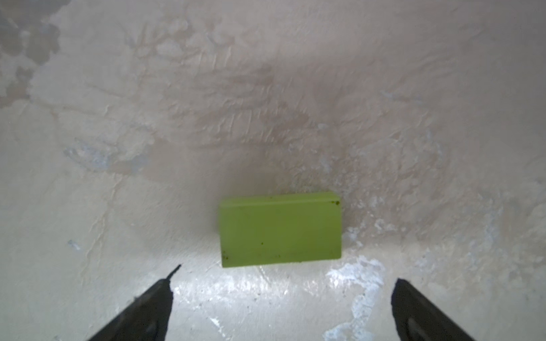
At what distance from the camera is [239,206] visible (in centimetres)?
10.9

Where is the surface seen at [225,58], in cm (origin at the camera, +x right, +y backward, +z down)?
(-2.4, -11.7, -5.4)

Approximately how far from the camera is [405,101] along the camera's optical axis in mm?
119

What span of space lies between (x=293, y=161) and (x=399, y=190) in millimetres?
62

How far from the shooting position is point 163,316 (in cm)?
9.2

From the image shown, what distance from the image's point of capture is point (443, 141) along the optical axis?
0.12 m

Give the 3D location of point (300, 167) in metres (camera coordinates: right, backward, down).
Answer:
(0.015, -0.123, -0.002)

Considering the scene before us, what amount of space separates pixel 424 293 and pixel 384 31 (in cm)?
14.1

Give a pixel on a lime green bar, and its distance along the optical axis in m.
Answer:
(279, 230), 0.110 m

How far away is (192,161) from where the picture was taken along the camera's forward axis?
12.3 cm

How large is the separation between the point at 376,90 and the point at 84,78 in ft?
0.49

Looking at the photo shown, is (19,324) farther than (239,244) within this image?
Yes

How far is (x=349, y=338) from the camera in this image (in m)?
0.13

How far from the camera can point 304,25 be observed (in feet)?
0.38

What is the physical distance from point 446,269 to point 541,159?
0.08 meters

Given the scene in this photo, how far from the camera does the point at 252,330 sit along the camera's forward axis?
0.439 ft
